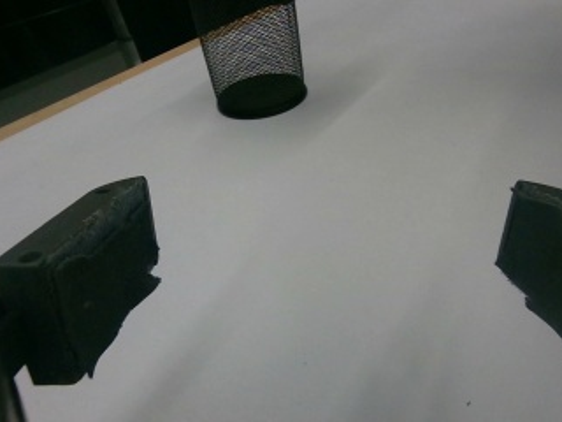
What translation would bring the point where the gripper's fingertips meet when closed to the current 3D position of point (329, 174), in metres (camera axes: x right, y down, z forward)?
(0.016, -0.026, 0.139)

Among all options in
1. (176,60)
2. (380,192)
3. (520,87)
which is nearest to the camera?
(380,192)

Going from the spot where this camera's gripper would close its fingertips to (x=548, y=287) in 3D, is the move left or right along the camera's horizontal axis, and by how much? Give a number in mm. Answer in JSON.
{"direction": "right", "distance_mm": 40}

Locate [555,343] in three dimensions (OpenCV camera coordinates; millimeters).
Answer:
(105, 51, 139)

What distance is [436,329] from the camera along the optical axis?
152 millimetres

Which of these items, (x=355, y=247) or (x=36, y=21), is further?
(x=36, y=21)

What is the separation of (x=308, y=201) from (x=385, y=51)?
0.26 metres

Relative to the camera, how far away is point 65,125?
0.39 metres

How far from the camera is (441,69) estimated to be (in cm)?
35.4

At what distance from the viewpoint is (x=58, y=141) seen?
358 millimetres

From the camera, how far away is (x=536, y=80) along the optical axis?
310mm

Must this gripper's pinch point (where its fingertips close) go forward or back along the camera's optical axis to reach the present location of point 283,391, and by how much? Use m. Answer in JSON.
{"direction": "forward", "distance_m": 0.034}

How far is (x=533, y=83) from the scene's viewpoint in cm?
30.6

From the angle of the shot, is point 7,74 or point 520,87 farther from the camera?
point 7,74

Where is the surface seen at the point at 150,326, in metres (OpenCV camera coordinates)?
(-0.060, 0.053, 0.179)

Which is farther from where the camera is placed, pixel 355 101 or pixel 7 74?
pixel 7 74

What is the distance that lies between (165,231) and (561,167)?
0.24 meters

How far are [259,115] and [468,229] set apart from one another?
0.20 m

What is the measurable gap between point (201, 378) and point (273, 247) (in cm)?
7.6

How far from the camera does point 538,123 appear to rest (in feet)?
0.84

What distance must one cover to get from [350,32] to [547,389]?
0.46 metres

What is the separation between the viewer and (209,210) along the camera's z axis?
24.0 cm

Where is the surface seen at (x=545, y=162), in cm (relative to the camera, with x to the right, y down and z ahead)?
(16.1, -3.0, 22.3)

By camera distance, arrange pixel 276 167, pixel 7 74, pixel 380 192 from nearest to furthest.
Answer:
pixel 380 192 < pixel 276 167 < pixel 7 74

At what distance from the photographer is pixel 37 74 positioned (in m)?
1.61

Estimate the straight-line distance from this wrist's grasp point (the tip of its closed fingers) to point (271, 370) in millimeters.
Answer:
76

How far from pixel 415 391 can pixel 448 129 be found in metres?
0.20
